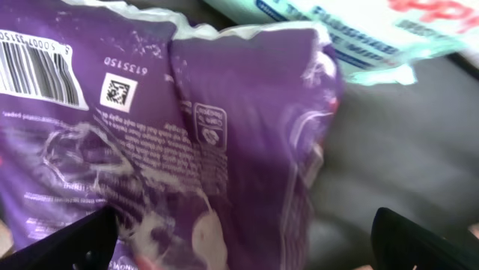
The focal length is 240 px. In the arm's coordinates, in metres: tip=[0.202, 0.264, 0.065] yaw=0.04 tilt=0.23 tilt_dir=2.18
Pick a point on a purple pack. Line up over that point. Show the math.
Purple pack: at (167, 115)
Going straight down, the gripper lands at: (237, 222)
Offset right in the picture: about -0.024 m
Offset up in the picture: about 0.043 m
Picture right, in the arm's axes = (cos(yaw), sin(yaw)) = (cos(0.04), sin(0.04)) = (0.999, 0.040)
Picture up, in the arm's axes = (-sin(yaw), cos(yaw)) = (-0.040, 0.999)
Move = offset right * picture right + offset up * picture up = -0.024 * (0.999, 0.040) + 0.043 * (-0.040, 0.999) = (-0.026, 0.042) m
New position = tip + move = (0.202, 0.264) + (-0.026, 0.042) = (0.176, 0.306) m
Distance to move = sqrt((-0.026)^2 + 0.042^2) = 0.049 m
Lined up to begin with (within 0.02 m)? 0.049 >= 0.02, so no
